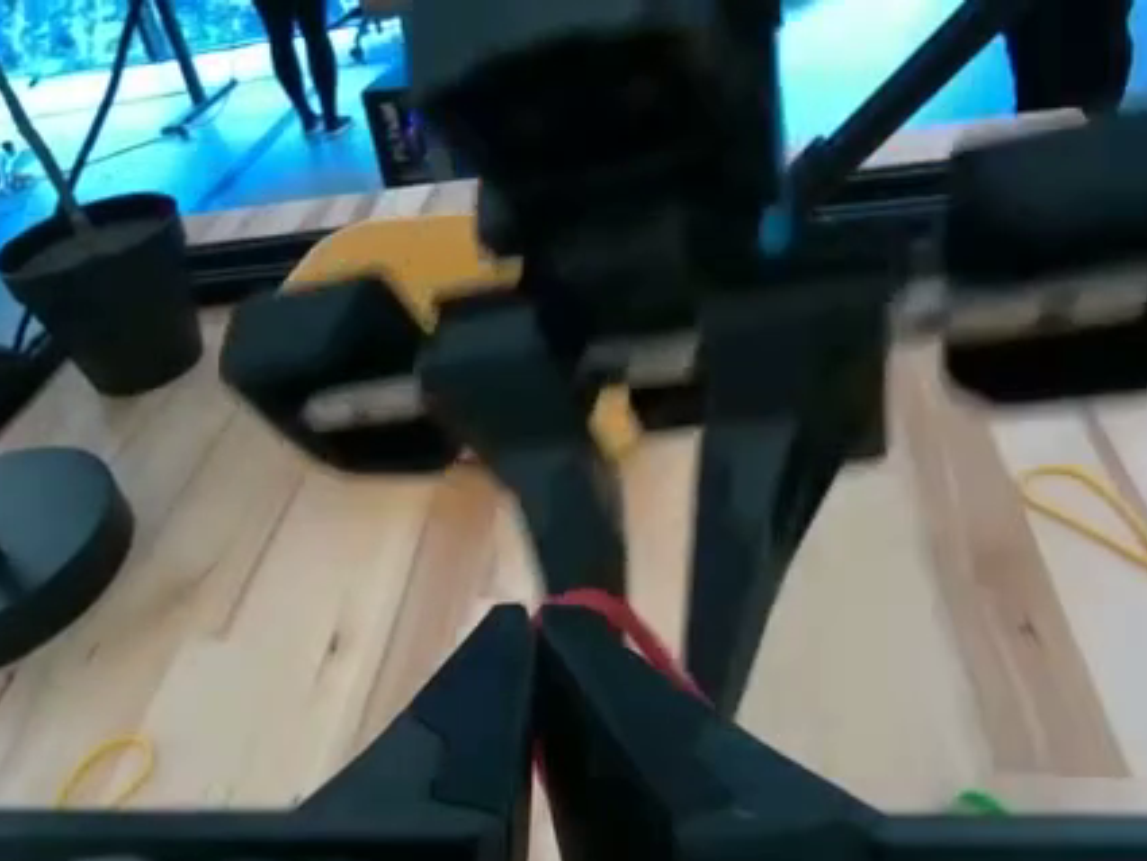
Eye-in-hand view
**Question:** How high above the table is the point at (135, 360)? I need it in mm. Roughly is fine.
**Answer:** Its height is 23 mm.

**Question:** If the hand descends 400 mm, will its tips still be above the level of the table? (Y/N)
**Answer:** N.

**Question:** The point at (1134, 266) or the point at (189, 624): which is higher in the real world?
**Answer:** It's the point at (1134, 266).

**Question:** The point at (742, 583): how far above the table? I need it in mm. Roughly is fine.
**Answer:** It's 162 mm up.

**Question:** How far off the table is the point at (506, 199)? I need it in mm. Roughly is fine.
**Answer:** It's 206 mm up.

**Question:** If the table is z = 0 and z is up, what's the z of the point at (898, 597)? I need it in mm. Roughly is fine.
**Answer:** It's 0 mm up.

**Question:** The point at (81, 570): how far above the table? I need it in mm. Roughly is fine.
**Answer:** Its height is 17 mm.

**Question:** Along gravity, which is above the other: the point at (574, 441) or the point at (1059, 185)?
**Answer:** It's the point at (1059, 185).

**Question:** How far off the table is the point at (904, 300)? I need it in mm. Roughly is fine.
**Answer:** Its height is 187 mm.

